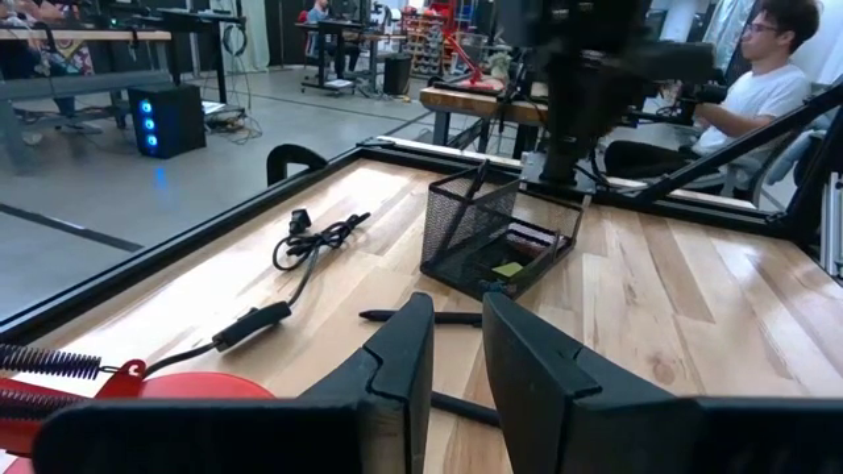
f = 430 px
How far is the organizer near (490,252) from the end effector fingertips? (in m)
0.395 m.
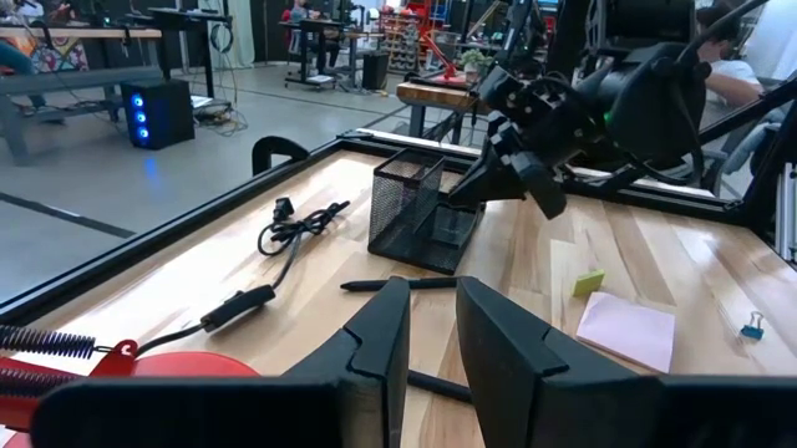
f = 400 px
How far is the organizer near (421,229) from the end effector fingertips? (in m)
0.395 m.
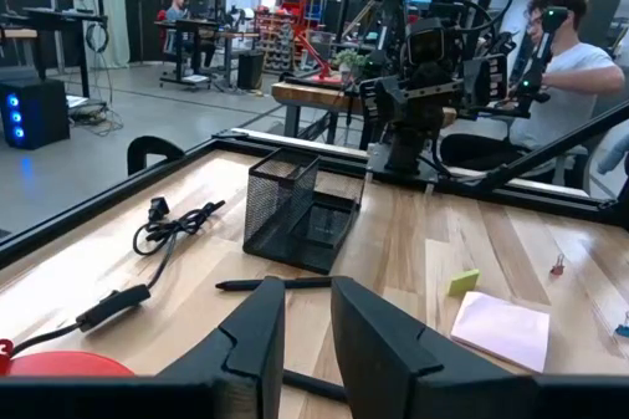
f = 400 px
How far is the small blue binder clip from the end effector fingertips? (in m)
0.425 m.
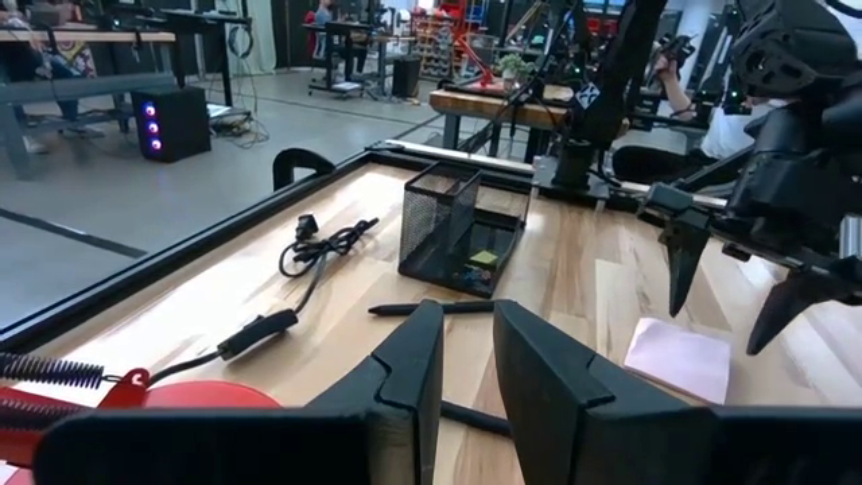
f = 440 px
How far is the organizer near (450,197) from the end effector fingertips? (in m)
0.328 m.
